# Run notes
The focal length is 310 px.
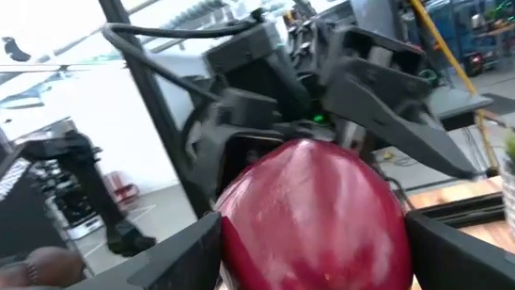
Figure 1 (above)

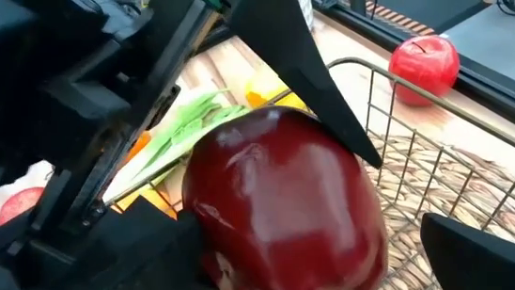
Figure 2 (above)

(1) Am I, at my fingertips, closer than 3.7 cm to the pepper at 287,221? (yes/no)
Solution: yes
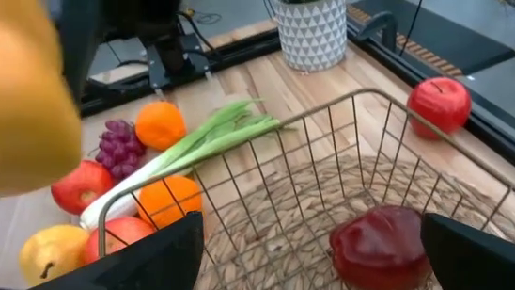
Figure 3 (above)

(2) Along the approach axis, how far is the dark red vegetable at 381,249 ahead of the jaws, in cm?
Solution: 12.2 cm
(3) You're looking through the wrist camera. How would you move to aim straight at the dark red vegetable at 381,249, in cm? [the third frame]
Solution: 6.8 cm right and 9.6 cm down
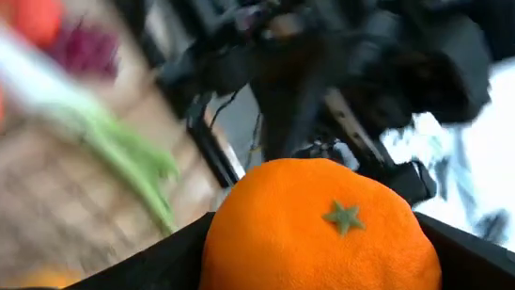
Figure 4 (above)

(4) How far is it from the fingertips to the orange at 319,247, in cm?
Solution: 3.7 cm
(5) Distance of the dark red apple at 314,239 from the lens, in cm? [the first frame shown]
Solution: 8.5 cm
